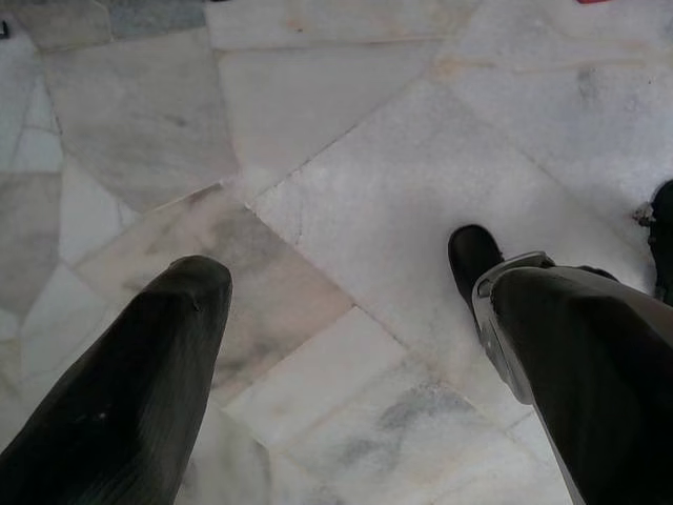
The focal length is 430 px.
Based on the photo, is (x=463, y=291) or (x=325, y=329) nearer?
(x=463, y=291)

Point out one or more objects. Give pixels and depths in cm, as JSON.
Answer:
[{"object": "marble floor", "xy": [346, 158], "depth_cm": 63.3}]

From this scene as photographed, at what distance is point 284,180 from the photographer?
65.4 cm

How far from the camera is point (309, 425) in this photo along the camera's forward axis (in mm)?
701

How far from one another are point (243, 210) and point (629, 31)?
23.10 inches

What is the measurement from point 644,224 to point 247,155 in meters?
0.573

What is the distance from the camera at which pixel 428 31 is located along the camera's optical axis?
0.591m

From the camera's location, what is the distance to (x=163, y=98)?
675 mm

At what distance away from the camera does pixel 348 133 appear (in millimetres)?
628

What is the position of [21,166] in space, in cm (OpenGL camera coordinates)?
(-56.7, 15.4, -75.1)

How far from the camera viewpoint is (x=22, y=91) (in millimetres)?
729

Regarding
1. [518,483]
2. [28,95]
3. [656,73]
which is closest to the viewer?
[656,73]

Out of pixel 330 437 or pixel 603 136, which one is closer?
pixel 603 136

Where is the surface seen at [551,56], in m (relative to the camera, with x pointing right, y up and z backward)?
(0.285, 0.266, -0.570)

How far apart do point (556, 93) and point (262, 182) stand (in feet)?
1.435

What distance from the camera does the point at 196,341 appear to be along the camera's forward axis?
0.248 ft

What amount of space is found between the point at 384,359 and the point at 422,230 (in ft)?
0.679

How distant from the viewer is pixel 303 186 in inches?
25.57
